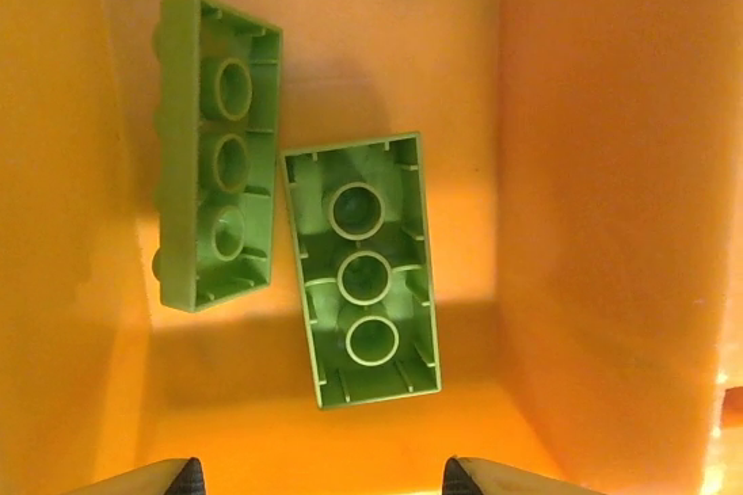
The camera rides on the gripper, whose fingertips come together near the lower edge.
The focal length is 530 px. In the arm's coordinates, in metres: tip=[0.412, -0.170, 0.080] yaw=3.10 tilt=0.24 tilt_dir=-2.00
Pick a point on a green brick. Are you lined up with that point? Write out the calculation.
Green brick: at (355, 193)
Where the gripper would land: (307, 390)
Gap right in the image ≈ 0.013 m
Gap up in the image ≈ 0.050 m
Image right, in the arm's axes = (cos(yaw), sin(yaw)) = (cos(3.10), sin(3.10)) = (-0.999, 0.042)
Image up, in the arm's axes = (-sin(yaw), cos(yaw)) = (-0.042, -0.999)
Move = gap right * image right + gap up * image up = 0.013 * (-0.999, 0.042) + 0.050 * (-0.042, -0.999) = (-0.015, -0.049) m
New position = tip + move = (0.412, -0.170) + (-0.015, -0.049) = (0.397, -0.219) m
Length of the move = sqrt((-0.015)^2 + (-0.049)^2) = 0.051 m
Lined up (within 0.02 m)? 0.051 >= 0.02, so no
